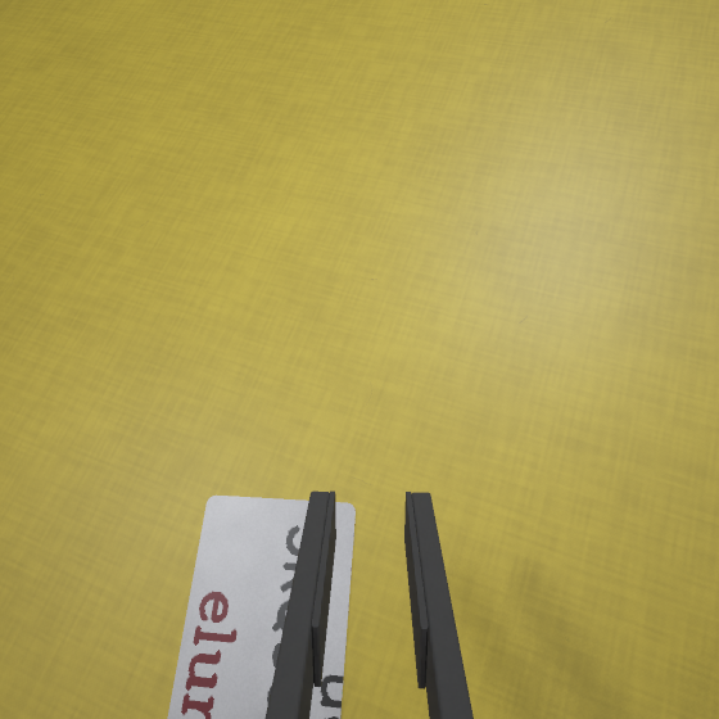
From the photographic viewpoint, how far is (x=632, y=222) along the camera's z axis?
21.8 cm

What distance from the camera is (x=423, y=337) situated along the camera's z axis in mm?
209

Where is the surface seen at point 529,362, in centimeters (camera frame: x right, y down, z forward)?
(6.3, 0.1, 19.9)

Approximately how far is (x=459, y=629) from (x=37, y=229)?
0.252 m

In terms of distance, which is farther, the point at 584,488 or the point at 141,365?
the point at 141,365

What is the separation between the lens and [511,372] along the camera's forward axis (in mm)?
199

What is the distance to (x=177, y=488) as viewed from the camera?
0.196 m

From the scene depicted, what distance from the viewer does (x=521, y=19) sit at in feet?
0.897

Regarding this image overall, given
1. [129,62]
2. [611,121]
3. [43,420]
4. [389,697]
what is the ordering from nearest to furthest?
[389,697] → [43,420] → [611,121] → [129,62]

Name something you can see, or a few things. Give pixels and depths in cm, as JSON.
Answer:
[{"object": "card", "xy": [254, 609], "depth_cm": 17.6}]

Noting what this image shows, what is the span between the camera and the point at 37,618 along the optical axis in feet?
0.602

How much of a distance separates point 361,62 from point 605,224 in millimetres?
150

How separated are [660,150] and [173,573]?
0.258 m

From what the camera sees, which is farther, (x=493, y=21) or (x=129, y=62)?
(x=129, y=62)

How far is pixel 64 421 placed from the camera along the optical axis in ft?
0.698

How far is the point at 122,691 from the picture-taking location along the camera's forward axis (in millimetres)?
171

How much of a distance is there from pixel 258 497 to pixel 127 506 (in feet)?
0.161

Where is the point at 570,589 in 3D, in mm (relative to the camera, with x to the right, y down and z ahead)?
(66, 72, 168)
